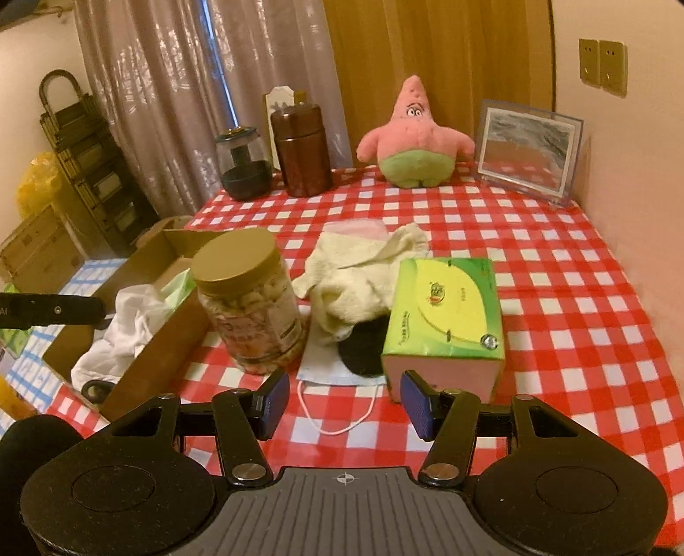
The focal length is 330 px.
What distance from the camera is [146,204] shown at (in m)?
2.105

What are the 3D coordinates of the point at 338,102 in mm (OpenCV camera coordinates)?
(-16, -854, 1441)

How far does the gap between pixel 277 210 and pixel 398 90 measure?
0.384 meters

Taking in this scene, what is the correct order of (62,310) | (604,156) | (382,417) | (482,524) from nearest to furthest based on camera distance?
(482,524), (62,310), (382,417), (604,156)

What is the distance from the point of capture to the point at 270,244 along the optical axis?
31.1 cm

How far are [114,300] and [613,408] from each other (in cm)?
70.8

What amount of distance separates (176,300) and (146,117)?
6.195ft

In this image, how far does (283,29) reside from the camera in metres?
1.246

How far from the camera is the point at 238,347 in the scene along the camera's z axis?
1.078ft

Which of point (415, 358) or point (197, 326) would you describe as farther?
point (197, 326)

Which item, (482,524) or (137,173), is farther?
(137,173)

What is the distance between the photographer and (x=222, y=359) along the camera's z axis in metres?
0.379

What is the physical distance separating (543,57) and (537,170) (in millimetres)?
298

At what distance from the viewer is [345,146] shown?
157.1cm

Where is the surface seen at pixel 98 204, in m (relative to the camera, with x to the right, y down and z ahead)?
(-1.620, -0.518, 1.722)

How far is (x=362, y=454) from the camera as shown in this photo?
0.853ft

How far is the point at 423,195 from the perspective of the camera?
2.020 ft

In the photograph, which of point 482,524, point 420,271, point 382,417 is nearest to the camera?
point 482,524

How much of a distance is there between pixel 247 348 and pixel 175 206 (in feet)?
6.949

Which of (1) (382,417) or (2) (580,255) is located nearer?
(1) (382,417)

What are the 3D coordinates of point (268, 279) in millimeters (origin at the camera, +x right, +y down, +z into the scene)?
(-69, 2, 303)

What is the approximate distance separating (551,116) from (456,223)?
29.4cm

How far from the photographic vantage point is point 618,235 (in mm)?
384
